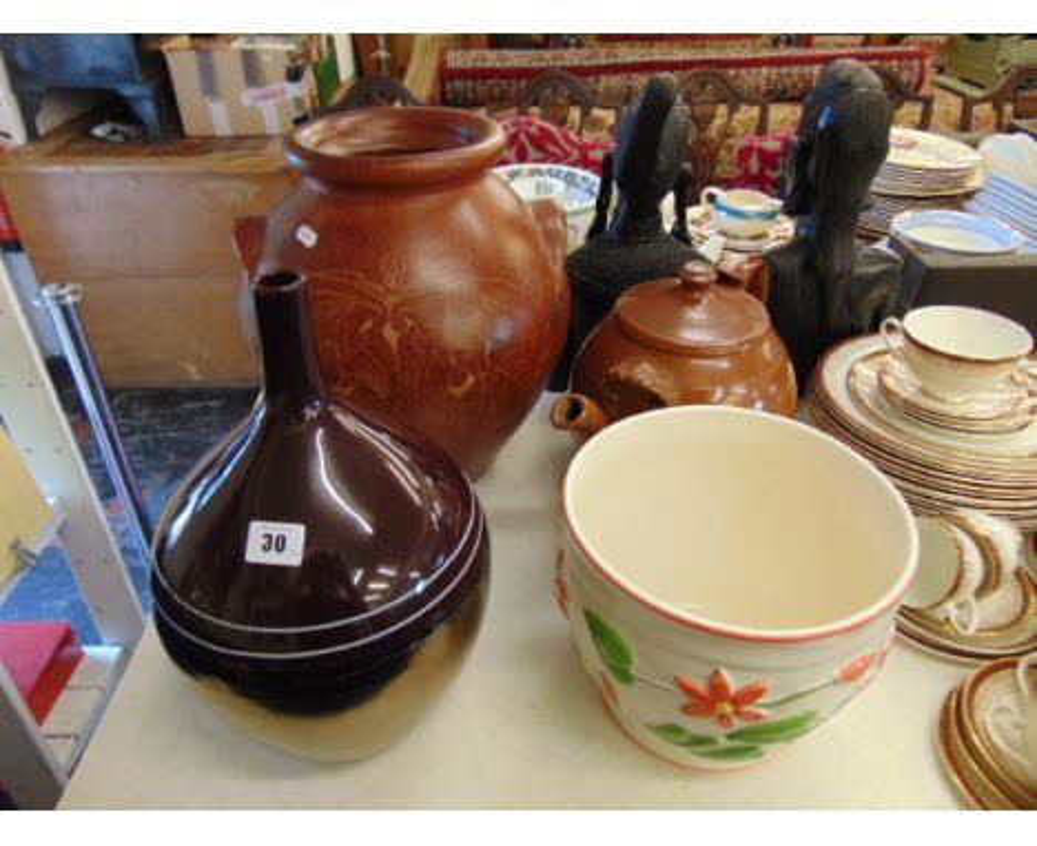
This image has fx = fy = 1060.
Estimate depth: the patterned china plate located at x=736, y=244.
I'd estimate 123.5 centimetres.
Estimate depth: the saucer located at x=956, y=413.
I'd estimate 80.2 centimetres.
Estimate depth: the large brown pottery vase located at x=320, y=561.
I'd estimate 58.8 centimetres.
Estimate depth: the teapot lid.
I'd estimate 76.9 centimetres.
